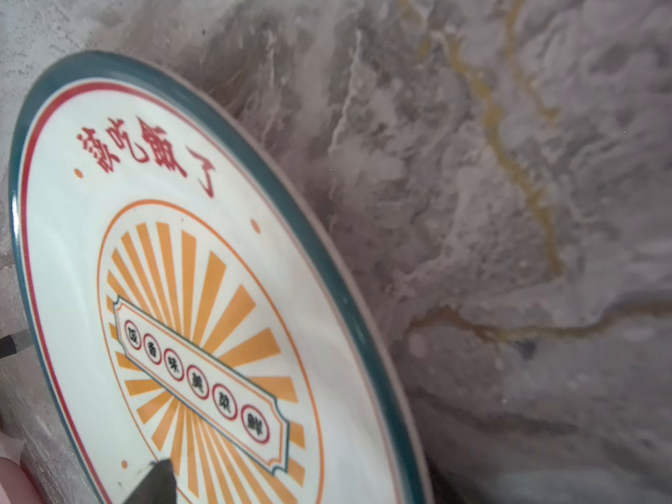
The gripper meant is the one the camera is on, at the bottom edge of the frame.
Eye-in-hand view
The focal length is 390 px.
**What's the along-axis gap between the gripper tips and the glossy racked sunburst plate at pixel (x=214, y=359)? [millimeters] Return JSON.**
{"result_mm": 41}

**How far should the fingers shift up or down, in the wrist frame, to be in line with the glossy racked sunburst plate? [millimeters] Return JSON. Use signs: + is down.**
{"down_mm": -1}

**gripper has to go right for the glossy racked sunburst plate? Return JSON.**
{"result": false}

